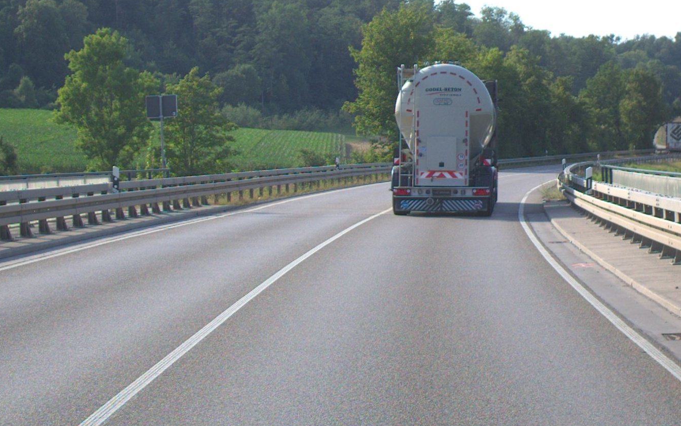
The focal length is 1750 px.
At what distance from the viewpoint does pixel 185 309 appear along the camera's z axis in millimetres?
17411

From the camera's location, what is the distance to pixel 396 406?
35.3ft

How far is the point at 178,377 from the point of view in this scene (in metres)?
12.1

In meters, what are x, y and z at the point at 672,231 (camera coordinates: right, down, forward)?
(4.36, 0.24, 22.91)

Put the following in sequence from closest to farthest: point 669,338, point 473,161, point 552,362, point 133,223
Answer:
point 552,362, point 669,338, point 133,223, point 473,161

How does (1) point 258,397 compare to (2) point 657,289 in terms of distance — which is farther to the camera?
(2) point 657,289

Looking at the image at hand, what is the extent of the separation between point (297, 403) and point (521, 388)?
1680 mm

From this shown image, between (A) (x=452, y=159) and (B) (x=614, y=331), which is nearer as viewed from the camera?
(B) (x=614, y=331)

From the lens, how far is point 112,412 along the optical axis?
1051cm

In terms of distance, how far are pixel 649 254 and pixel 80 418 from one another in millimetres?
15912

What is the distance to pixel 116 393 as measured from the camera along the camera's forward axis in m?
11.3

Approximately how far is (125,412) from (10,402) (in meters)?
0.82

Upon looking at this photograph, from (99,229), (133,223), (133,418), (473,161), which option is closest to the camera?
(133,418)

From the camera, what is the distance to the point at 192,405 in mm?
10809

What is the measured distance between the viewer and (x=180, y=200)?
142 ft

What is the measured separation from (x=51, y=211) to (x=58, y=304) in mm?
12165

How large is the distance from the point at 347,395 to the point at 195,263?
13.6 metres

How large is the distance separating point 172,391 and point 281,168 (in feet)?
156

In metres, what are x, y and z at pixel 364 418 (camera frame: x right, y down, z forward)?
(0.15, 1.20, 10.31)

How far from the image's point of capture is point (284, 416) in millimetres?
10324

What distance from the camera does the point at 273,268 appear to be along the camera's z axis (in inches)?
925

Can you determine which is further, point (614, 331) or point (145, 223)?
point (145, 223)

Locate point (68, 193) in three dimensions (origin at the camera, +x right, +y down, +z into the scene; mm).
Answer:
(-4911, -348, 31692)
